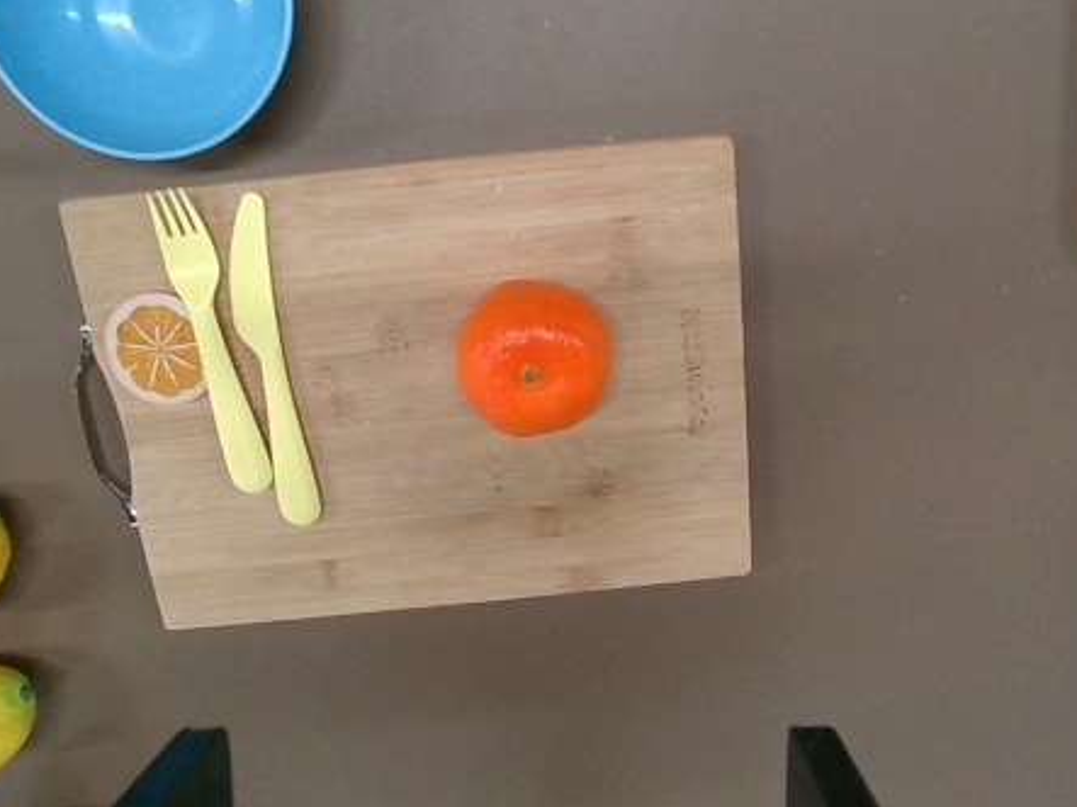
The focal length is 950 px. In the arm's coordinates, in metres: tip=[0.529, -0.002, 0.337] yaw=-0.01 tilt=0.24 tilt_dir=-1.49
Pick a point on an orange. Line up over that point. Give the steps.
Orange: pixel (533, 346)
Spot straight below the gripper: (534, 337)
Error right in the picture ≈ -0.001 m
Error up in the picture ≈ -0.004 m
Picture right, in the arm's axes = (cos(yaw), sin(yaw)) = (cos(-0.01), sin(-0.01)) = (1.000, -0.010)
Picture up, in the arm's axes = (-sin(yaw), cos(yaw)) = (0.010, 1.000)
Move = error right · picture right + error up · picture up = -0.001 · (1.000, -0.010) + (-0.004) · (0.010, 1.000) = (-0.001, -0.004) m
New position = tip + move = (0.529, -0.002) + (-0.001, -0.004) = (0.528, -0.006) m
Length of the move = √((-0.001)² + (-0.004)²) = 0.004 m
Lined up before the move (within 0.02 m)? 0.004 < 0.02, so yes
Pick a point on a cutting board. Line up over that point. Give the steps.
Cutting board: pixel (448, 514)
Spot straight below the gripper: (534, 337)
Error right in the picture ≈ -0.051 m
Error up in the picture ≈ -0.112 m
Picture right, in the arm's axes = (cos(yaw), sin(yaw)) = (cos(-0.01), sin(-0.01)) = (1.000, -0.010)
Picture up, in the arm's axes = (-sin(yaw), cos(yaw)) = (0.010, 1.000)
Move = error right · picture right + error up · picture up = -0.051 · (1.000, -0.010) + (-0.112) · (0.010, 1.000) = (-0.052, -0.111) m
New position = tip + move = (0.529, -0.002) + (-0.052, -0.111) = (0.477, -0.113) m
Length of the move = √((-0.052)² + (-0.111)²) = 0.123 m
Lined up before the move (within 0.02 m)? 0.123 ≥ 0.02, so no
